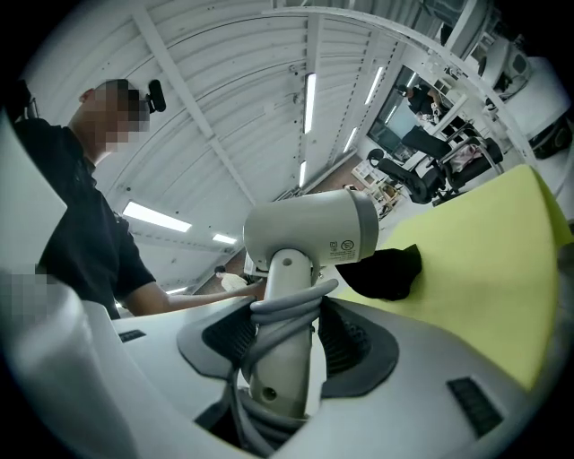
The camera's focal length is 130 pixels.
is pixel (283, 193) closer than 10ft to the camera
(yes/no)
no
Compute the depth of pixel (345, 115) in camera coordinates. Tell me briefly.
Close to 10.8ft.
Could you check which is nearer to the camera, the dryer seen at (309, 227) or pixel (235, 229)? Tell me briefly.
The dryer seen at (309, 227) is nearer.
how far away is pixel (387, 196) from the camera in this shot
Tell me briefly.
Around 9.5ft.
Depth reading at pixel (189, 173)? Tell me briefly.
5.8ft from the camera.
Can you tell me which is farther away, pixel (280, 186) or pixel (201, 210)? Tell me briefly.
It would be pixel (280, 186).
